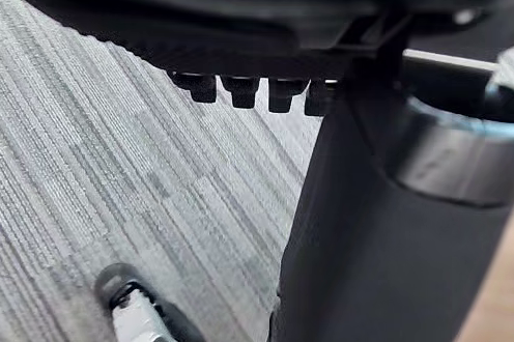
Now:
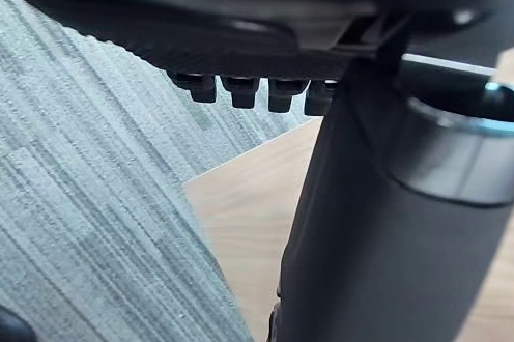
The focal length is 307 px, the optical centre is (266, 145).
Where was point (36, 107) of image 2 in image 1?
[214, 143]
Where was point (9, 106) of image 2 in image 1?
[196, 142]
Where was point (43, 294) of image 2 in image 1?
[216, 309]
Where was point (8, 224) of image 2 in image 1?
[193, 242]
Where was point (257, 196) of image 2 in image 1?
hidden
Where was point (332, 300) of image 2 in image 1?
on the gripper
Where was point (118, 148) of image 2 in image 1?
[274, 179]
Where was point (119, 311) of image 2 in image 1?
hidden
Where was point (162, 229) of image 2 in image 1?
hidden
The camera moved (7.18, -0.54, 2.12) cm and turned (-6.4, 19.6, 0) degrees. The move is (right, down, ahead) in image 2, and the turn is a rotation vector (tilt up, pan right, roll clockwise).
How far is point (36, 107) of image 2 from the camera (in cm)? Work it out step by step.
Match in image 1: (214, 143)
Lens distortion: small
With the camera's turn undone = (214, 143) rotated by (6.4, -19.6, 0) degrees = (93, 106)
Shift in x = 93 - 36 = 57 px
Pixels from centre = 93 - 266 = -173 px
Depth = (focal length · move right - pixels from centre · move ahead) / shift = (307 · 7.18 - (-173) · 2.12) / 57 = (2204.26 - (-366.76)) / 57 = 2571.02 / 57 = 45.1 cm
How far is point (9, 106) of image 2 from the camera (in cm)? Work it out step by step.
Match in image 1: (196, 142)
Lens distortion: small
With the camera's turn undone = (196, 142) rotated by (6.4, -19.6, 0) degrees = (70, 104)
Shift in x = 70 - 9 = 61 px
Pixels from centre = 70 - 266 = -196 px
Depth = (focal length · move right - pixels from centre · move ahead) / shift = (307 · 7.18 - (-196) · 2.12) / 61 = (2204.26 - (-415.52)) / 61 = 2619.78 / 61 = 42.9 cm
